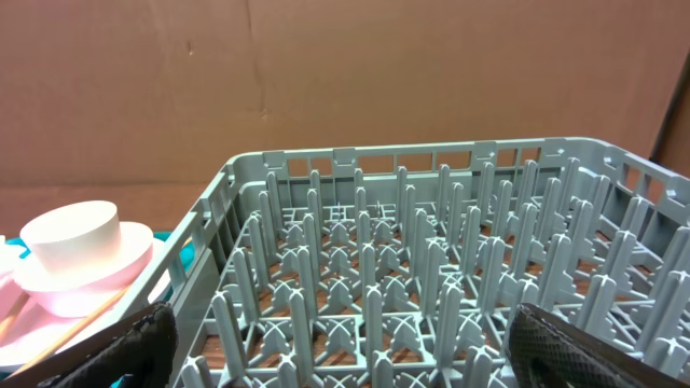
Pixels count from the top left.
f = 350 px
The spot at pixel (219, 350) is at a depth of 303 mm.
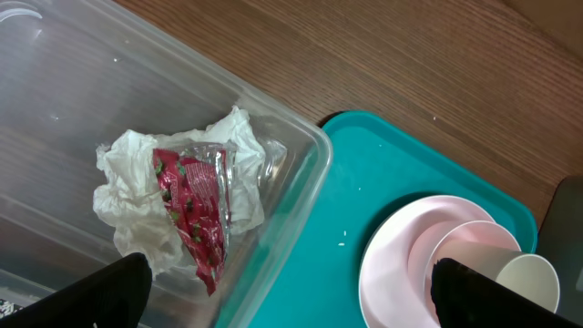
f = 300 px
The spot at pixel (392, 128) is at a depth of 315 mm.
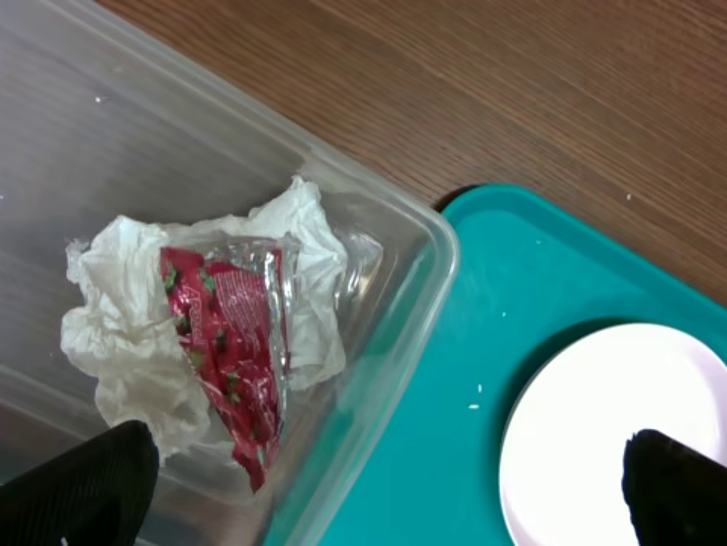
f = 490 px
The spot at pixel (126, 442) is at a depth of 88 mm.
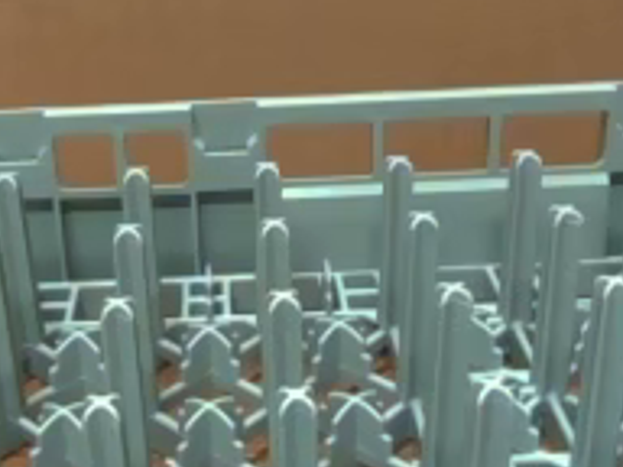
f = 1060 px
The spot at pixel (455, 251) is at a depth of 494 mm.
